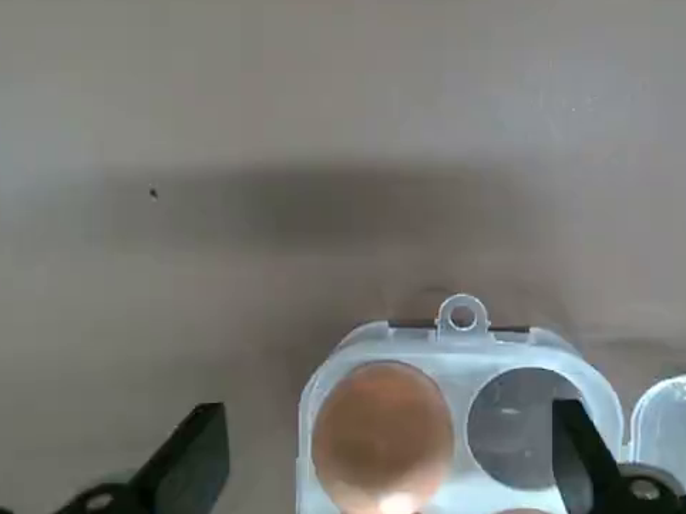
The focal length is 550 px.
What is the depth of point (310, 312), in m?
0.205
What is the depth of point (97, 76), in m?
0.200
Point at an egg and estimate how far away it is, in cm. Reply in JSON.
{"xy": [382, 437], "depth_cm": 15.8}
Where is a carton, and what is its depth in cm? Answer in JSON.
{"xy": [460, 416], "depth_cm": 17.9}
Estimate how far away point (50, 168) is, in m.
0.203
